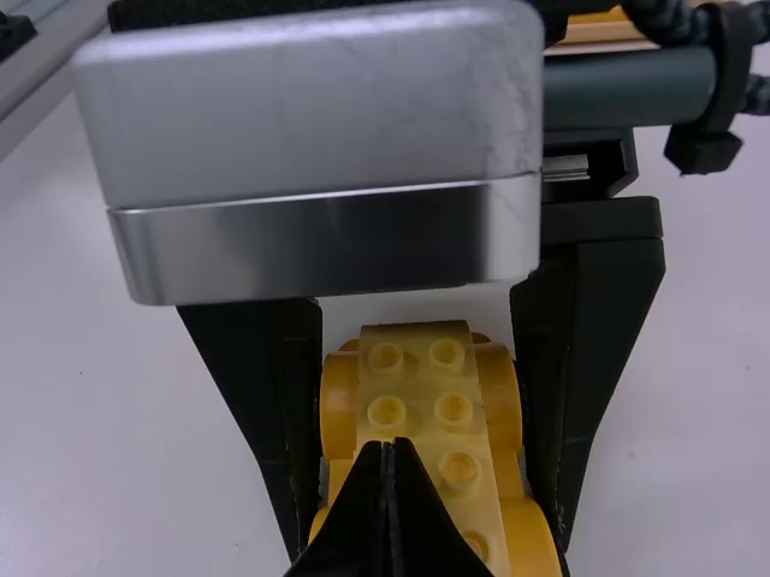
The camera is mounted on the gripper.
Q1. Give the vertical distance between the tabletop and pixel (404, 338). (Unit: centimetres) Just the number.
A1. 4.0

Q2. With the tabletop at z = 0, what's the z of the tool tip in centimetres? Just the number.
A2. 5.2

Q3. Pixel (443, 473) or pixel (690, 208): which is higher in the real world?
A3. pixel (443, 473)

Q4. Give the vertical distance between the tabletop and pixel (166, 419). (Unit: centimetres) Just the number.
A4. 0.0

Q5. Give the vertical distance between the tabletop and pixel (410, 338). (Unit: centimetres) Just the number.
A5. 4.0

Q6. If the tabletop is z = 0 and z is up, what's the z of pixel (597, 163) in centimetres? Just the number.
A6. 8.2

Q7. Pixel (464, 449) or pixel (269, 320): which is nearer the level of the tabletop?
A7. pixel (464, 449)

